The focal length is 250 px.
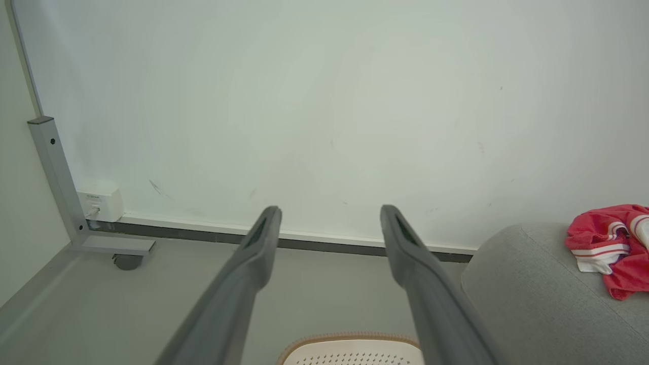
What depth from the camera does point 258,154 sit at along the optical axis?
660 millimetres

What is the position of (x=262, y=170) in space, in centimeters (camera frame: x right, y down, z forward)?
(-17.3, -6.4, 68.3)

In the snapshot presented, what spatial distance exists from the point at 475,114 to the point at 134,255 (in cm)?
96.8

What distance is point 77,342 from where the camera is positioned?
46.8 centimetres

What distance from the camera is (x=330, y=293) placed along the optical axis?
69.9 centimetres

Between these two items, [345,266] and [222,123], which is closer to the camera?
[222,123]

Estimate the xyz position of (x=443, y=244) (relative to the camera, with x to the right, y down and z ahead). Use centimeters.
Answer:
(42.1, 18.2, 87.2)

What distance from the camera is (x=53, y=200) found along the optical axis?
0.515 meters

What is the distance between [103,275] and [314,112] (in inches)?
26.82

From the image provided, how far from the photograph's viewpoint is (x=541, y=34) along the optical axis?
1.835 ft

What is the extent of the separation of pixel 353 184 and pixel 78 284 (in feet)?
2.452

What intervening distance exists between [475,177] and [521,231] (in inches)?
9.29

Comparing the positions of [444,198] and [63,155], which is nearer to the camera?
[63,155]

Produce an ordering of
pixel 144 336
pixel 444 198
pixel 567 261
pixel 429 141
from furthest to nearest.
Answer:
pixel 444 198 > pixel 429 141 > pixel 144 336 > pixel 567 261

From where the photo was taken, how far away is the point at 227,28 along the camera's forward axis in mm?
519

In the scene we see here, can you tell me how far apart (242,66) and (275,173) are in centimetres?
27.4

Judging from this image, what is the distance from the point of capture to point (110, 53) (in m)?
0.521

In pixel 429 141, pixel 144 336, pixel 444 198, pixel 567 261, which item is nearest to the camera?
pixel 567 261

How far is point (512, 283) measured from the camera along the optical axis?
510 mm

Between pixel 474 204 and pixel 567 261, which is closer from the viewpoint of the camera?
pixel 567 261

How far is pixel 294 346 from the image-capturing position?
1.351ft

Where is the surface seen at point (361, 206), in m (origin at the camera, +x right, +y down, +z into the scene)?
(0.114, 0.039, 0.764)

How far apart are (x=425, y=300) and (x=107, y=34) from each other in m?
0.760
